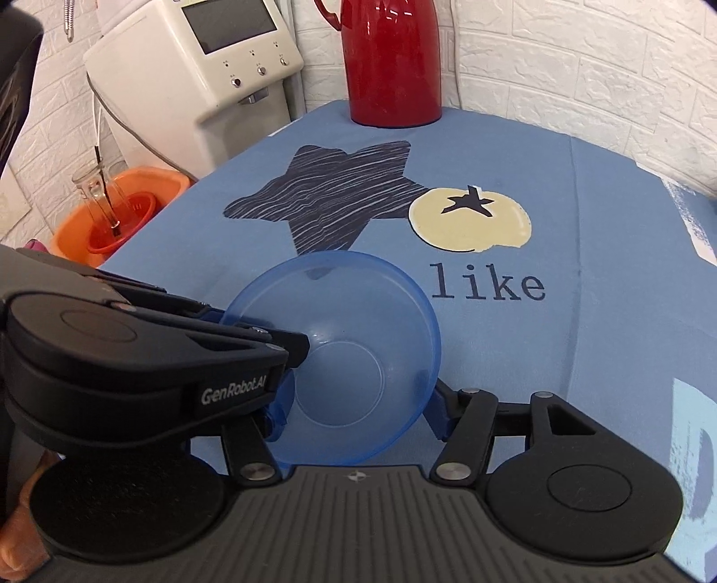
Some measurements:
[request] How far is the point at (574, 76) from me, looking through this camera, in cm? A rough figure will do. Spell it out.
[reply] thirty-two centimetres
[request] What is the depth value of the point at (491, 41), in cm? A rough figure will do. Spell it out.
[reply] thirty-five centimetres
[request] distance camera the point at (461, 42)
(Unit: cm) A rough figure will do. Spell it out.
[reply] thirty-eight centimetres
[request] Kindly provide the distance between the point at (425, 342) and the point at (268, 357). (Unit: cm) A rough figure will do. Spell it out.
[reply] six centimetres
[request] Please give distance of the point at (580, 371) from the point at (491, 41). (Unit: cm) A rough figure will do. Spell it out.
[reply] forty-five centimetres
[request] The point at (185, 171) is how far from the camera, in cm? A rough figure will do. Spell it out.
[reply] fifty-five centimetres
